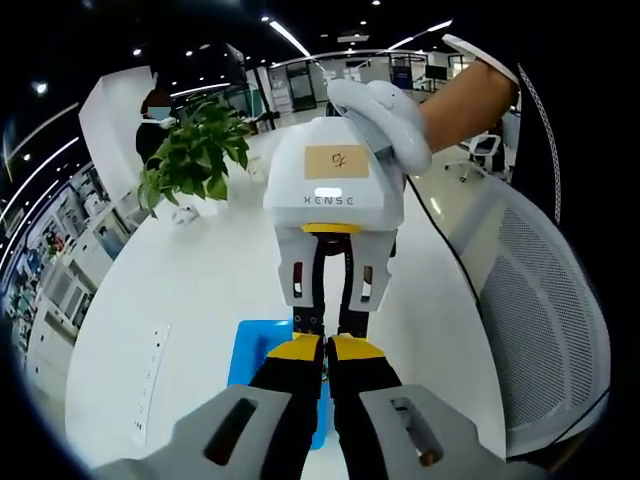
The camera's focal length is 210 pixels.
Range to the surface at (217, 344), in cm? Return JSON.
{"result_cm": 29.4}

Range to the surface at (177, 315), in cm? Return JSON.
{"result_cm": 34.7}

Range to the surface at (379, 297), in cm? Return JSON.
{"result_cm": 14.7}

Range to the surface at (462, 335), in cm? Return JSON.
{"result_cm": 23.7}

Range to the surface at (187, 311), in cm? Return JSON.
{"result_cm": 35.2}

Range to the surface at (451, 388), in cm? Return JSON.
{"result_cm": 18.7}

